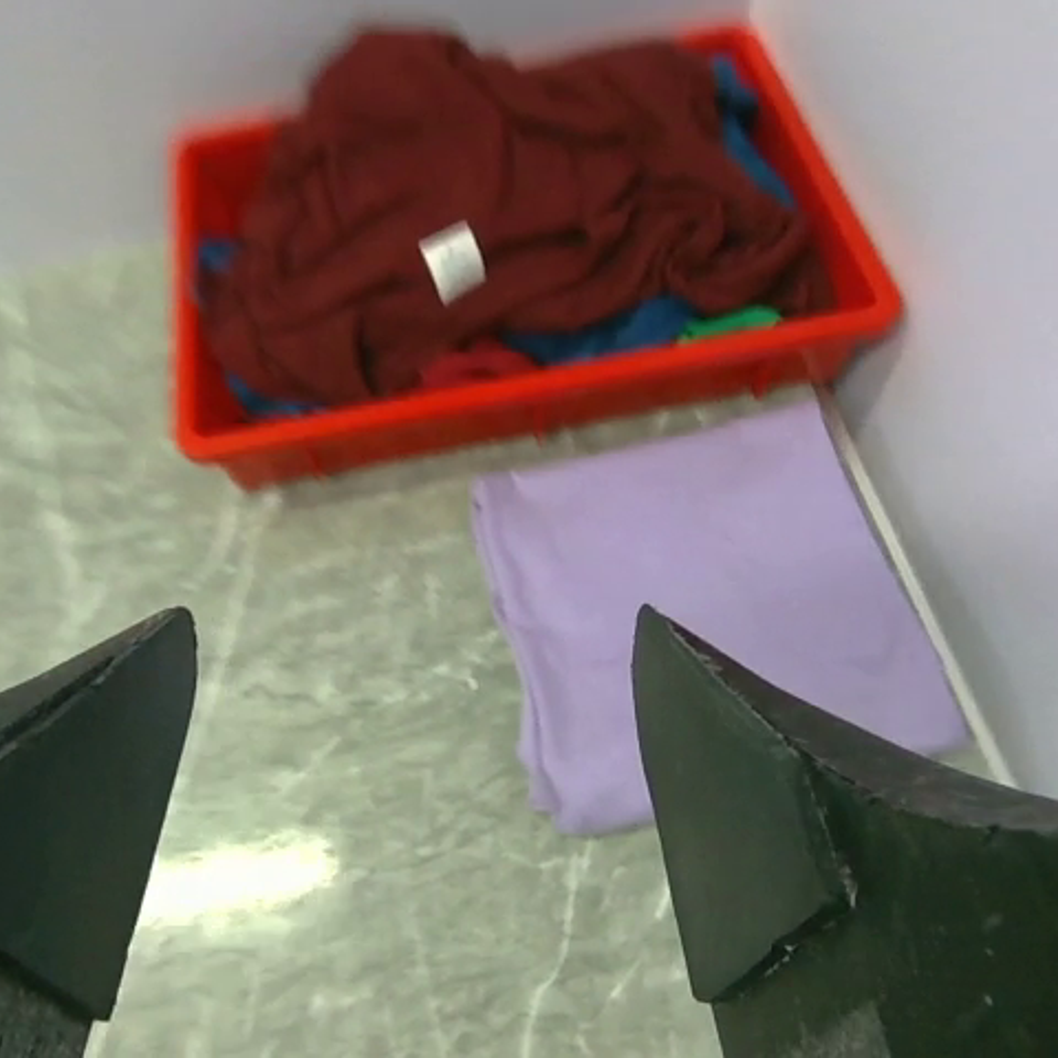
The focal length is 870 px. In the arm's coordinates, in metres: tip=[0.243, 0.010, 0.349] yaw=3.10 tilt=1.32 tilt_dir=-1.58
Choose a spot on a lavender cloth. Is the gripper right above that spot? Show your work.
Lavender cloth: pixel (728, 527)
Going straight down, the gripper lands at: (509, 839)
Gap right in the picture ~ 0.133 m
Gap up in the picture ~ 0.171 m
Picture right, in the arm's axes = (cos(yaw), sin(yaw)) = (cos(3.10), sin(3.10)) = (-0.999, 0.042)
Picture up, in the arm's axes = (-sin(yaw), cos(yaw)) = (-0.042, -0.999)
Move = gap right * picture right + gap up * picture up = 0.133 * (-0.999, 0.042) + 0.171 * (-0.042, -0.999) = (-0.140, -0.165) m
Target = tip + move = (0.243, 0.010) + (-0.140, -0.165) = (0.103, -0.155) m
Length of the move = sqrt((-0.140)**2 + (-0.165)**2) = 0.216 m
Lined up (within 0.02 m)? 0.216 >= 0.02, so no
